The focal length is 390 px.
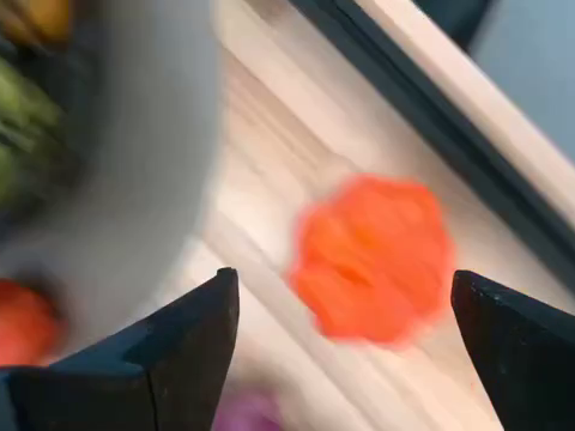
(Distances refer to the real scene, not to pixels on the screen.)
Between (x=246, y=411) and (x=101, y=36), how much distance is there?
23.3 centimetres

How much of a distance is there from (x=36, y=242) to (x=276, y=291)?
0.175m

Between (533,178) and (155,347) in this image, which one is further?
(533,178)

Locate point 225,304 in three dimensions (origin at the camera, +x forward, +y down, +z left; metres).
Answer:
(0.092, 0.021, 0.014)

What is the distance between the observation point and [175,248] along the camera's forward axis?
0.247m

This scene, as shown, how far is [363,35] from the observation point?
0.189 meters

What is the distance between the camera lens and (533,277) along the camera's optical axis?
191mm

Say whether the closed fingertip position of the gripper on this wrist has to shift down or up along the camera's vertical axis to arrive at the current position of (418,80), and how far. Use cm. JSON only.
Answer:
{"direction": "up", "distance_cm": 8.4}

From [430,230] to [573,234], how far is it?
7.5cm

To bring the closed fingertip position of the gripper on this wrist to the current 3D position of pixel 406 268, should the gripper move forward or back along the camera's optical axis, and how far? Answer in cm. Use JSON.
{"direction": "forward", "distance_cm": 5.7}

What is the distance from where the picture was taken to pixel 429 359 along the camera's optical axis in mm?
212

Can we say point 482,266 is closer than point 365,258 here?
No

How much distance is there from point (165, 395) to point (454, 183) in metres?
0.176

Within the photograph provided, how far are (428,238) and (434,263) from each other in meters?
0.011

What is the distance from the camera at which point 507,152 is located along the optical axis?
6.95 inches

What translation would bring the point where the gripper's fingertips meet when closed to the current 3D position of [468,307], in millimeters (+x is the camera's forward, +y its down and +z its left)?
(-14, 4, -28)

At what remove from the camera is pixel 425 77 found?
0.182 metres

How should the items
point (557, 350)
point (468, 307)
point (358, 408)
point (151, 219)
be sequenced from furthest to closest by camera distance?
point (151, 219), point (358, 408), point (468, 307), point (557, 350)

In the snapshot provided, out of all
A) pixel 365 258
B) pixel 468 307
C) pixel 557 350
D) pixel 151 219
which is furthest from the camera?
pixel 151 219

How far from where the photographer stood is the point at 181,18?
0.749 feet

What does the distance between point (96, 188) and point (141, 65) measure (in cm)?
8.4

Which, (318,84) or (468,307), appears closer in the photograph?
(468,307)

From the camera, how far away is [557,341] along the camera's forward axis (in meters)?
0.064

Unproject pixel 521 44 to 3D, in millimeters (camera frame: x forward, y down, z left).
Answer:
(182, -84, -115)

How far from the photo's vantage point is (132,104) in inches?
9.61

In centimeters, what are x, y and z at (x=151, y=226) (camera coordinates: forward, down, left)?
(25.0, 0.7, 8.5)

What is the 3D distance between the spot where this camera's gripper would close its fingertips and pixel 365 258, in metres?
0.060
